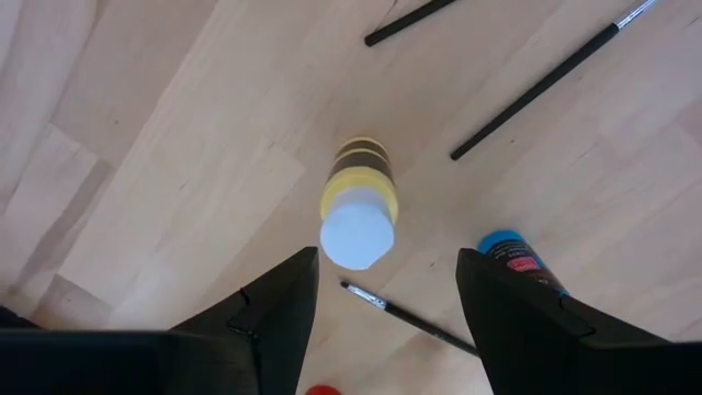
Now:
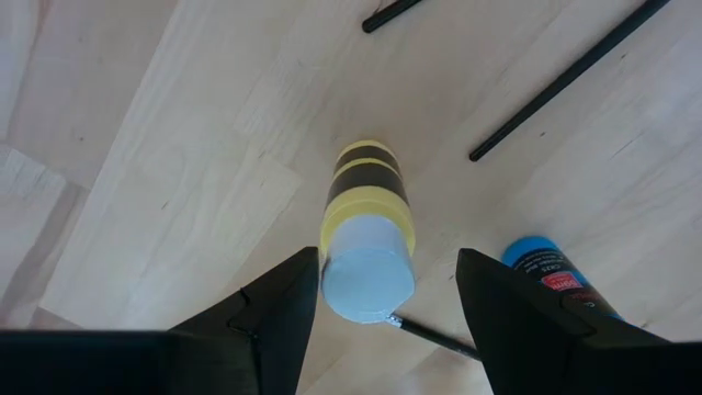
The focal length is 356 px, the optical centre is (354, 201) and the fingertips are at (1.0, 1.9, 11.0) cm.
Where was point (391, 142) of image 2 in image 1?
[383, 140]
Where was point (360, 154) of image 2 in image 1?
[357, 145]
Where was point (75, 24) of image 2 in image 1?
[124, 25]
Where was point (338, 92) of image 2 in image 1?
[341, 95]
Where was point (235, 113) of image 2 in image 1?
[250, 109]
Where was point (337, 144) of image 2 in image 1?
[337, 139]
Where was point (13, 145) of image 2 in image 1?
[56, 124]
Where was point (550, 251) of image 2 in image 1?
[517, 242]
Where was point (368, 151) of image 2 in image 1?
[364, 144]
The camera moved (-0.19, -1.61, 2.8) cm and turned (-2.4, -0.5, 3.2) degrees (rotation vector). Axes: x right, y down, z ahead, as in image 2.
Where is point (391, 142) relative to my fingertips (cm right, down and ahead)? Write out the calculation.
Same point in image 1: (383, 140)
Lens distortion: small
Corrected for the turn = (383, 140) rotated by (2.4, 0.5, -3.2) degrees = (382, 123)
Parallax in y = 123 - 142 = -19 px
Pixels from centre = 123 - 201 = -78 px
Depth = (focal length × move down - pixels from centre × move ahead) / parallax = (356 × (-1.61) - (-78) × 2.8) / (-19) = (-573.16 - (-218.4)) / (-19) = -354.76 / (-19) = 18.7 cm
Right of the camera = (x - centre x) × depth / focal length = (391 - 354) × 18.7 / 356 = 1.9 cm
Down from the camera = (y - centre y) × depth / focal length = (142 - 201) × 18.7 / 356 = -3.1 cm
From the fingertips = (right, down, depth) - fingertips = (1.9, -3.1, 18.7) - (1.0, 1.9, 11.0) = (0.9, -5.0, 7.7) cm
Would the fingertips close on that exact spot? no
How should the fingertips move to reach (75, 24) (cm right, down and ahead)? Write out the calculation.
Same point in image 1: (124, 25)
Lens distortion: small
Corrected for the turn = (124, 25) rotated by (2.4, 0.5, -3.2) degrees = (114, 21)
Parallax in x = 114 - 75 = 39 px
Pixels from centre = 114 - 354 = -240 px
Depth = (focal length × move right - pixels from centre × move ahead) / parallax = (356 × (-0.19) - (-240) × 2.8) / 39 = (-67.64 - (-672)) / 39 = 604.36 / 39 = 15.5 cm
Right of the camera ≈ -12.3 cm
Down from the camera ≈ -7.8 cm
From the fingertips = (right, down, depth) - fingertips = (-12.3, -7.8, 15.5) - (1.0, 1.9, 11.0) = (-13.3, -9.7, 4.5) cm
Would the fingertips close on that exact spot? no
